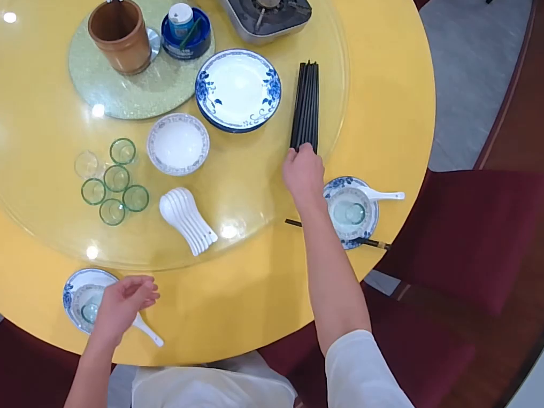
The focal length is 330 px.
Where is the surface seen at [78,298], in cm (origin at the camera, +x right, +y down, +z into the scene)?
(-39.5, 20.6, 58.6)

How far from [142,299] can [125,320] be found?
0.154 ft

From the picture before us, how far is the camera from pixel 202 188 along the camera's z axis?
665mm

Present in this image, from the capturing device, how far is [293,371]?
3.530 feet

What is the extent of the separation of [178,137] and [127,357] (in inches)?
20.75

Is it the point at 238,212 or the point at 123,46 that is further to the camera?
the point at 238,212

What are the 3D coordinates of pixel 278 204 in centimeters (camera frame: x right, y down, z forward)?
(1.4, 0.0, 70.7)

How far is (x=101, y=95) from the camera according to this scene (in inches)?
24.04

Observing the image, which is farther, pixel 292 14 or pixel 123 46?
pixel 292 14

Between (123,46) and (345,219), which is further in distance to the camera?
(345,219)

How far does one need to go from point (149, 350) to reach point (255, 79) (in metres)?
0.63

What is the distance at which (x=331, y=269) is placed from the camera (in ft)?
1.52

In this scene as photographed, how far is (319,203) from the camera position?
0.54 m

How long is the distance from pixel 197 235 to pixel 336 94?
1.449 feet

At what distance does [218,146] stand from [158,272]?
0.29 metres

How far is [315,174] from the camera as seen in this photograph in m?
0.56

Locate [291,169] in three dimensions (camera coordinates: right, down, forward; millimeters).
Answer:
(33, -59, 568)

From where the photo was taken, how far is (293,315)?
738mm

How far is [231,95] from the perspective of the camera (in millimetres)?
600

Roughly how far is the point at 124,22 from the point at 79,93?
0.21 meters

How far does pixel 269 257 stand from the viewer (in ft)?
2.31
